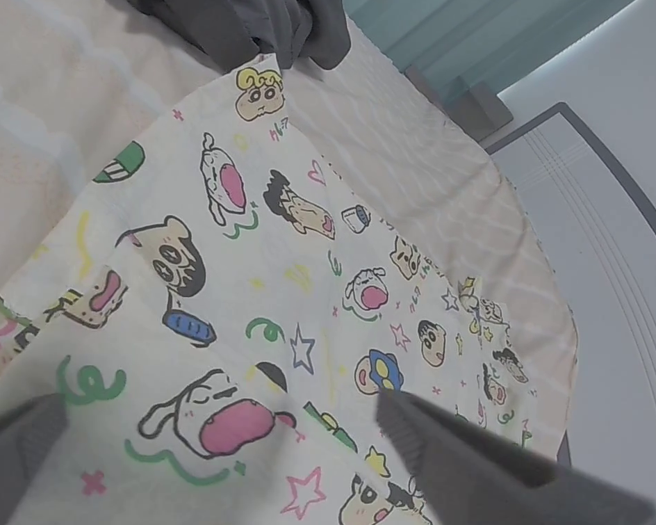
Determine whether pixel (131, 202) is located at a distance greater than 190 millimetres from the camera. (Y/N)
N
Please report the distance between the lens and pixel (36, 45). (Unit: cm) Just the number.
11.9
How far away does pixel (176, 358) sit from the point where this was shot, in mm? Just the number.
111
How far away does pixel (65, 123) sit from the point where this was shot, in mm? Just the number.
122
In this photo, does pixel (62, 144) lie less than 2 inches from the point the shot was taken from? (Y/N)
N
